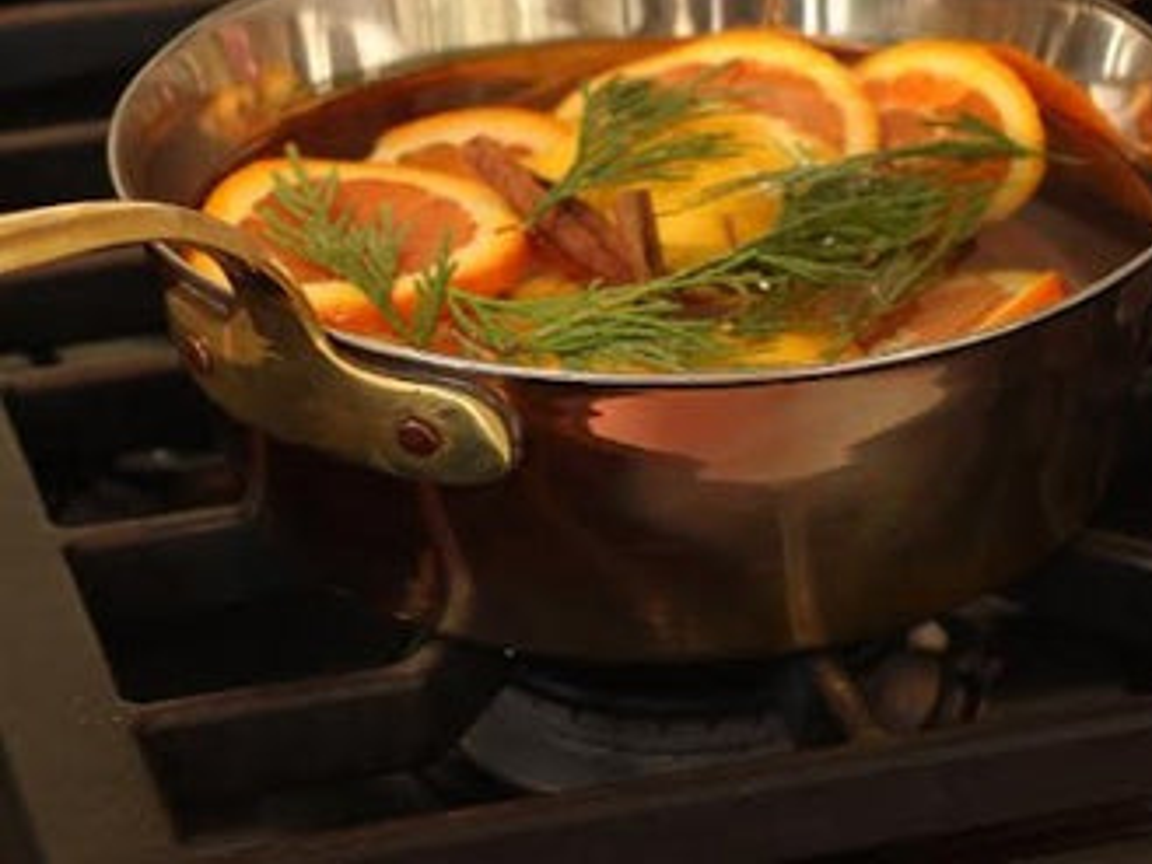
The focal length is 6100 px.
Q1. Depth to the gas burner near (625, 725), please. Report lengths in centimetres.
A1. Around 131.5 cm.

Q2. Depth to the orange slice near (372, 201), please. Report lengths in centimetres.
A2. Around 140.7 cm.

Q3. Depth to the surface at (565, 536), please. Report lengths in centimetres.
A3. Around 129.3 cm.

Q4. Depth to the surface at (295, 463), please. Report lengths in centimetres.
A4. Around 132.1 cm.

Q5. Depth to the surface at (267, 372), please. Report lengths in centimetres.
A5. Around 130.6 cm.

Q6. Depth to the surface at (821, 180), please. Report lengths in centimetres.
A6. Around 138.4 cm.

